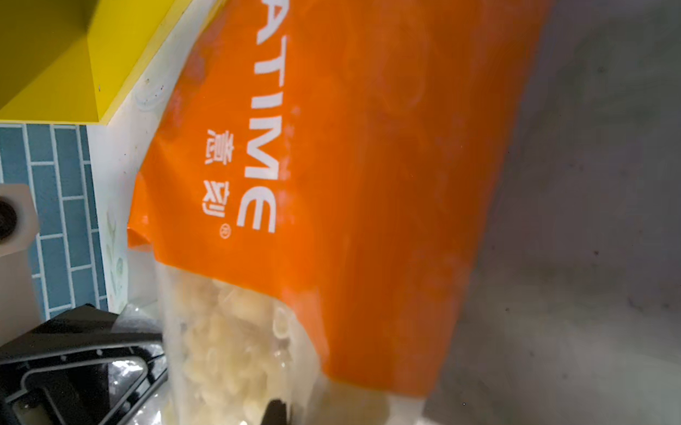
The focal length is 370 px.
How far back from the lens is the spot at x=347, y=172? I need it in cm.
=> Around 7.6 cm.
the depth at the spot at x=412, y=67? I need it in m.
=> Around 0.078 m.
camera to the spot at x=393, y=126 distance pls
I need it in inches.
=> Around 3.1 in.
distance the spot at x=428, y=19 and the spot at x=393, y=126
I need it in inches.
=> Around 0.9 in.
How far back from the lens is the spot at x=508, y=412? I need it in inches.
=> Around 5.7 in.
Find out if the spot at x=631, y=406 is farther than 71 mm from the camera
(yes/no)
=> Yes.
